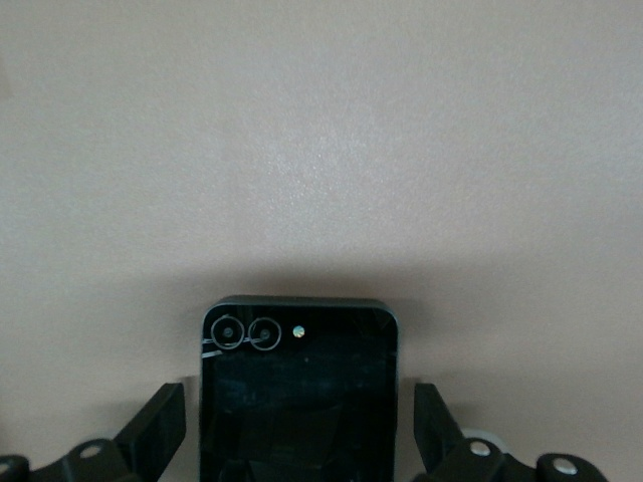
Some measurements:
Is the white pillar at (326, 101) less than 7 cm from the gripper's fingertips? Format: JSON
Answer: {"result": null}
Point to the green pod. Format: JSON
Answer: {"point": null}
